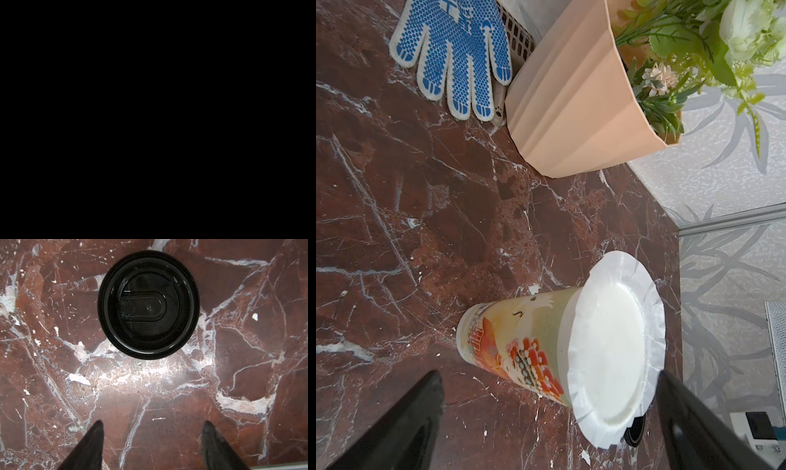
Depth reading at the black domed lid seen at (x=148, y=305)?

Looks like 16.2 centimetres.

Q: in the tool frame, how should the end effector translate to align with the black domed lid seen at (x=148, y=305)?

Translate 0.4 centimetres to the left and 3.8 centimetres up.

